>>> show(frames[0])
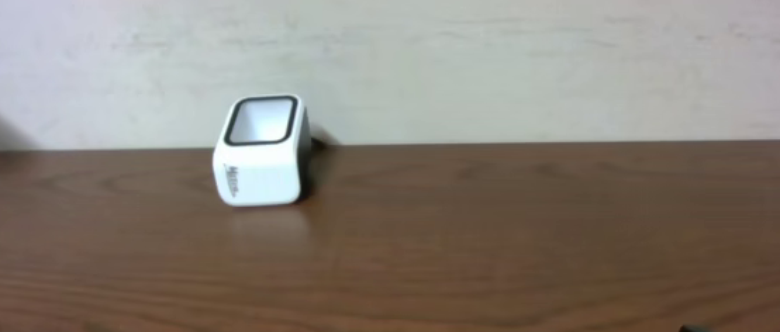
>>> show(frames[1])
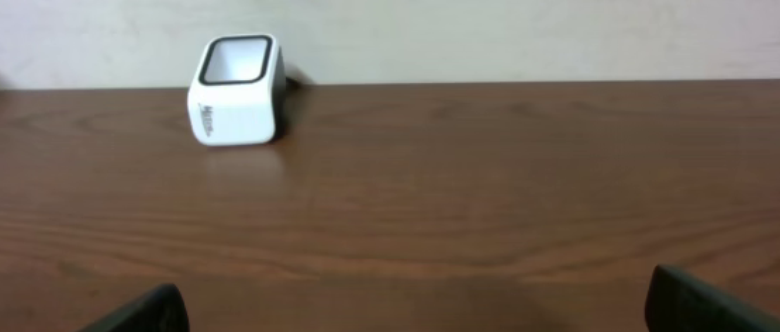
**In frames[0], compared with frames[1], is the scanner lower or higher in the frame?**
lower

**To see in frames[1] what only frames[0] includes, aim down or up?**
up

